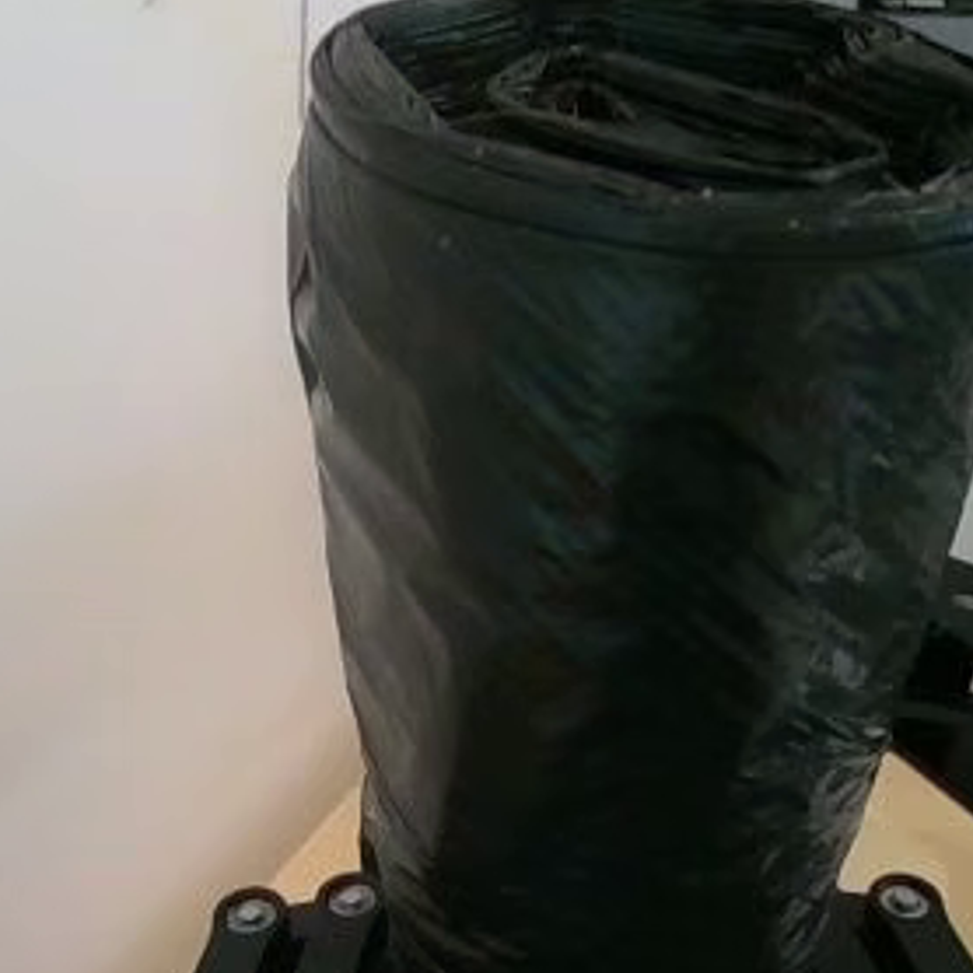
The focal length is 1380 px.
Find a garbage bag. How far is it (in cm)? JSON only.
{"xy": [663, 264], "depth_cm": 7.3}
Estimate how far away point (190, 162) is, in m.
0.393
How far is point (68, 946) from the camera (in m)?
0.411
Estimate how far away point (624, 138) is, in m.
0.104
